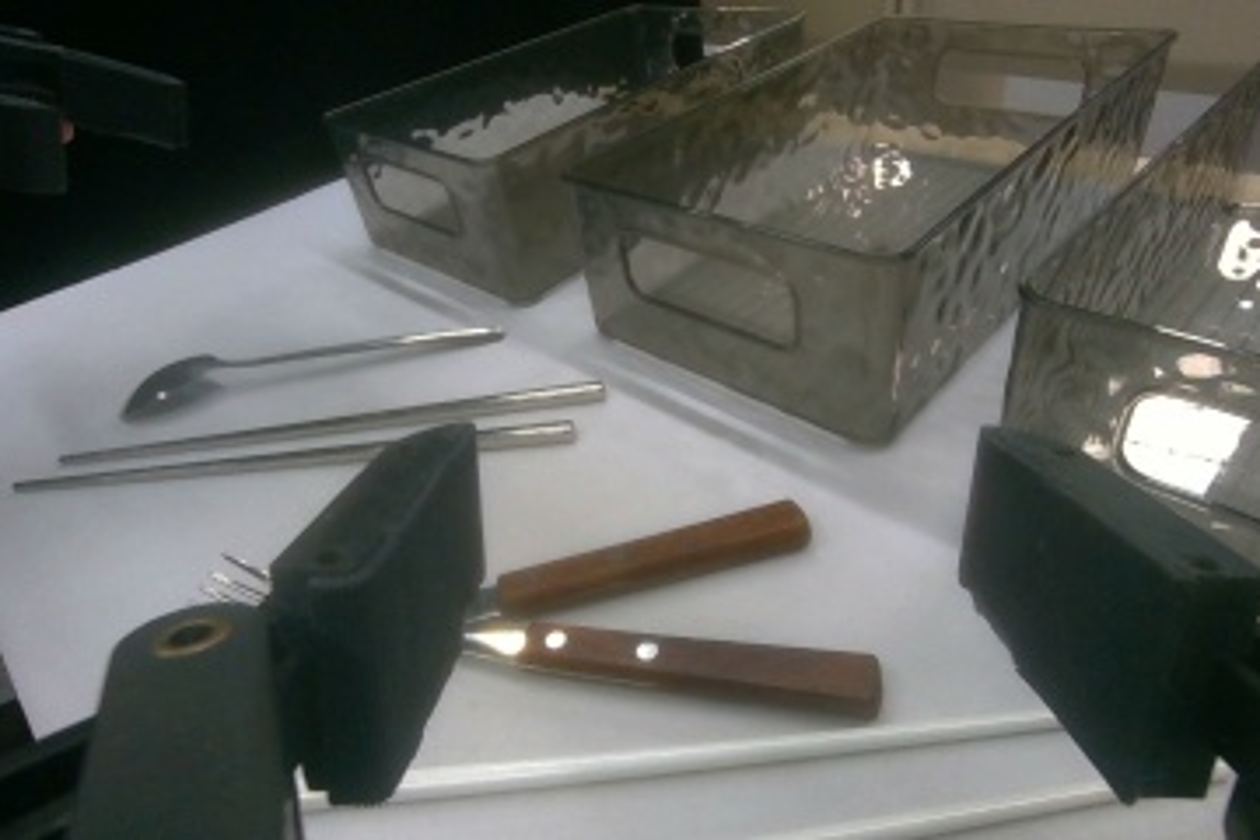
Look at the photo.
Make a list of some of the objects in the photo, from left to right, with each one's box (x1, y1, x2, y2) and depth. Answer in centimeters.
metal chopstick: [14, 420, 578, 494], 30.1 cm
metal chopstick: [60, 382, 606, 466], 31.7 cm
metal spoon: [122, 329, 504, 424], 35.8 cm
transparent gray plastic bin: [326, 7, 802, 304], 35.0 cm
white chopstick: [388, 710, 1060, 802], 19.3 cm
wooden handle knife: [466, 620, 882, 721], 19.2 cm
transparent gray plastic bin: [567, 18, 1172, 441], 28.2 cm

